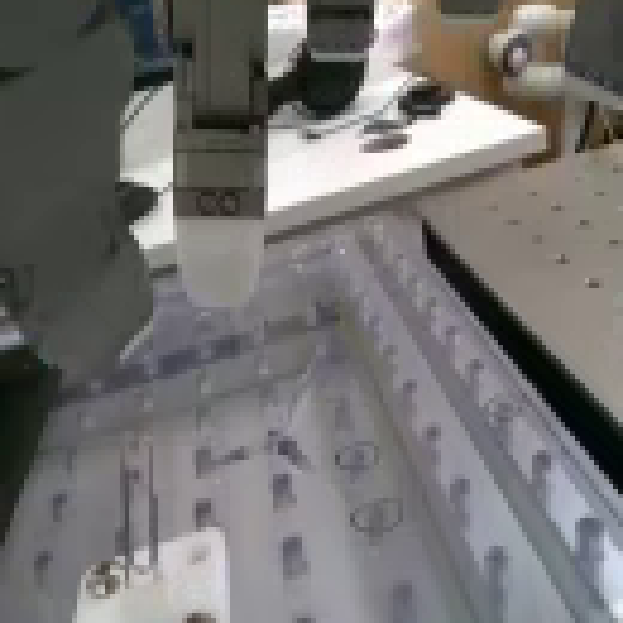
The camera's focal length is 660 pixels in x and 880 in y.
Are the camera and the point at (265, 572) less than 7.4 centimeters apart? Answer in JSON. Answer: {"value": false}
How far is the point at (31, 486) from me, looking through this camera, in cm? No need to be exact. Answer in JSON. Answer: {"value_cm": 24}
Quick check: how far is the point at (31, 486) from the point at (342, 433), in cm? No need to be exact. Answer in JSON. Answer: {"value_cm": 11}
